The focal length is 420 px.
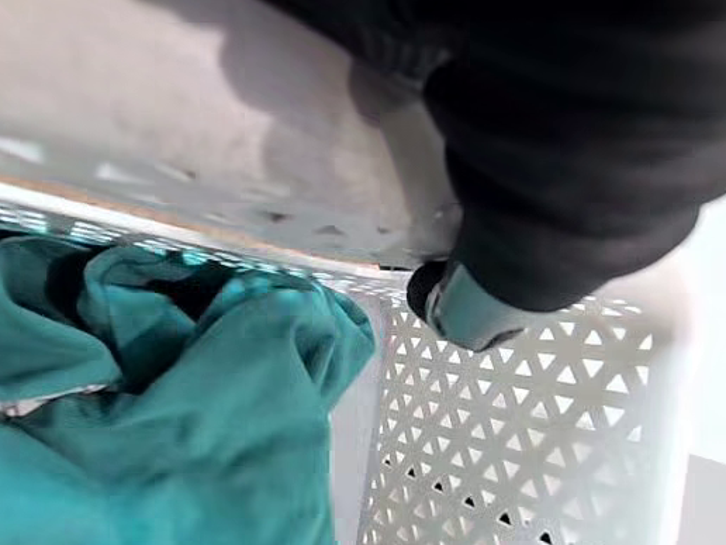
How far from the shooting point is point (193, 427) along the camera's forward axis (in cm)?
13.9

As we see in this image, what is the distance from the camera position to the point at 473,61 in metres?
0.053

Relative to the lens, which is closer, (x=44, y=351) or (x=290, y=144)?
(x=290, y=144)

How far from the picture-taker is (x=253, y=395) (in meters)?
0.147

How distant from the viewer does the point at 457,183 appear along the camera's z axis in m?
0.065

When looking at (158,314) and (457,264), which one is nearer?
(457,264)

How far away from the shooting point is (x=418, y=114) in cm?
6.8

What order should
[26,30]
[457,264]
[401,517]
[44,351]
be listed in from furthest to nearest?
[401,517] > [44,351] > [457,264] > [26,30]

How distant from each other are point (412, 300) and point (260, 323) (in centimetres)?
6.3

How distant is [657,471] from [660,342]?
49 millimetres

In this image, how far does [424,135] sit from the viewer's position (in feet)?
0.232

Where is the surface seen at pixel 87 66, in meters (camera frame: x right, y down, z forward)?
(-0.036, -0.027, 0.060)

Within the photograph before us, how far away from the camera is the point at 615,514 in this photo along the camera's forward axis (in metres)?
0.158

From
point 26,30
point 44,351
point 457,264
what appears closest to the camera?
point 26,30

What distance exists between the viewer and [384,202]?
3.08 inches

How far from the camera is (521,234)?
0.064 meters

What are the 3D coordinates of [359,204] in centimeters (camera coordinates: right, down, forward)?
(-0.1, -1.2, 7.9)

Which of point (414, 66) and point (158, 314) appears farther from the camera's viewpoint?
point (158, 314)

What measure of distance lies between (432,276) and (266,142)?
0.050m

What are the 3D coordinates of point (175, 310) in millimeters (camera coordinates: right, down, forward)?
(-61, 13, 143)

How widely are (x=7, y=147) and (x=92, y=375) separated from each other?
0.079m

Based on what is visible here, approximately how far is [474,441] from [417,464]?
41 millimetres
